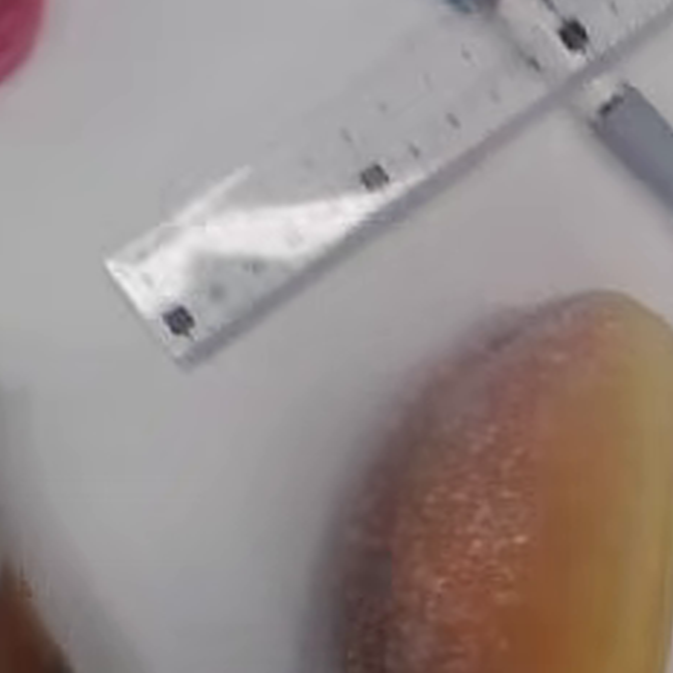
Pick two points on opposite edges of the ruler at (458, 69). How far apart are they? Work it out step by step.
Actual span ≈ 2.7 cm
Opposite edges: (430, 30), (507, 136)
Apparent span = √((507 − 430)² + (136 − 30)²) = 131 px
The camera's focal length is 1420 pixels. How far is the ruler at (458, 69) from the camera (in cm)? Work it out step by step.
Distance from the camera = focal length × actual span / apparent span = 1420 × 2.7 / 131 = 29.3 cm
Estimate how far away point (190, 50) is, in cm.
29.3
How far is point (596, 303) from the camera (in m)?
0.27
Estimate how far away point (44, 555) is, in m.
0.29
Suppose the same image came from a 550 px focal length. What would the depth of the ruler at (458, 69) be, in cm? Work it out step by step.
Distance from the camera = focal length × actual span / apparent span = 550 × 2.7 / 131 = 11.3 cm
